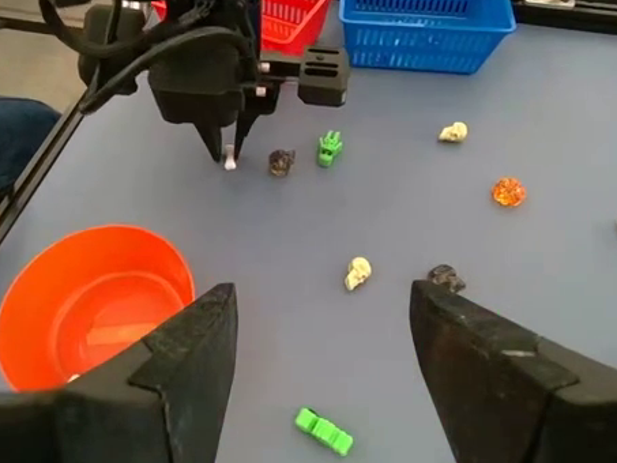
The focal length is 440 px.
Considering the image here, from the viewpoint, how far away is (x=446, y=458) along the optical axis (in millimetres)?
264

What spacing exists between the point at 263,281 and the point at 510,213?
20.2 cm

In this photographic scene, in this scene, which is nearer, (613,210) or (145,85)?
(613,210)

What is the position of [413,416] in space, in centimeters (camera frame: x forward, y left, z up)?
(27.6, -6.4, -11.3)

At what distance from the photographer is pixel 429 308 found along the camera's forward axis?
3.72 inches

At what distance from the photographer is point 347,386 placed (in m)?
0.283

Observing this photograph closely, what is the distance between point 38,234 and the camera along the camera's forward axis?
33.5 cm

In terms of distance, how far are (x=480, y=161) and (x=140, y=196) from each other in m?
0.287

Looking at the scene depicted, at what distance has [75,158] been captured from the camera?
0.377m

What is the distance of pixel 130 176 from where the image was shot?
36.8 centimetres

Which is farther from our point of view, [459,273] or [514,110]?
[514,110]

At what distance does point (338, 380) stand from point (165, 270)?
0.139m

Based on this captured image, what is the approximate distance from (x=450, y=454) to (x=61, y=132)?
404 millimetres

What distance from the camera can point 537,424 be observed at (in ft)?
0.207

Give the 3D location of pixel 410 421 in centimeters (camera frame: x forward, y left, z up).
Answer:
(27.4, -6.2, -11.6)

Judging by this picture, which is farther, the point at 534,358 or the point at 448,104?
the point at 448,104

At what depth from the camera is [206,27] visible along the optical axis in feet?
0.799

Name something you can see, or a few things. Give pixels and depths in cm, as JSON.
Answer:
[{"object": "beige skull", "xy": [357, 274], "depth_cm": 31.2}]
